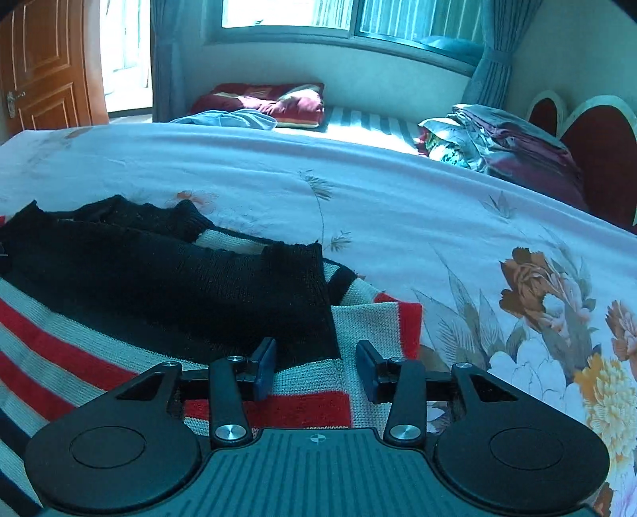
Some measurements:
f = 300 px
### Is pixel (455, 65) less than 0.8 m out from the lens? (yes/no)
No

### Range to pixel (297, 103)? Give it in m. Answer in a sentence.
The range from the camera to pixel (297, 103) is 1.182 m.

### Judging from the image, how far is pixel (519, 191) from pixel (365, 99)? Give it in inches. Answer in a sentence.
In the real scene, pixel (519, 191) and pixel (365, 99) are separated by 58.0 in, point to point.

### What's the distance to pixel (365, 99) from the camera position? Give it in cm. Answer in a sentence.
Pixel (365, 99) sits 152.0 cm from the camera.

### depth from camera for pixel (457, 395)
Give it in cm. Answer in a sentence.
Seen from the camera, pixel (457, 395) lies at a depth of 7.4 cm.

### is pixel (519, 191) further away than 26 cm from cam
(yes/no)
Yes

